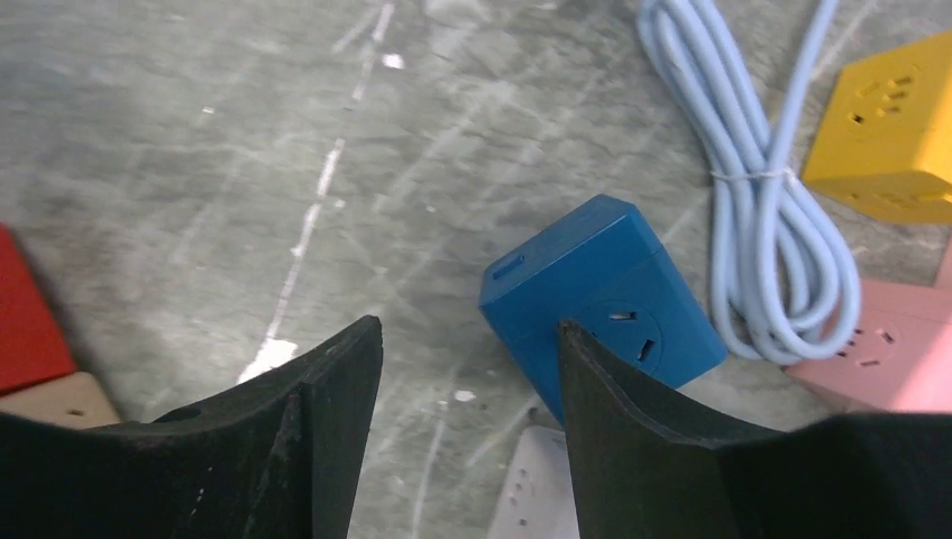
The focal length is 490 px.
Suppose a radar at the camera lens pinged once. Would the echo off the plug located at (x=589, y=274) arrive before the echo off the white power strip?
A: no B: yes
B

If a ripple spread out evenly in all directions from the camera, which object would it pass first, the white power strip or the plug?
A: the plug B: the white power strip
A

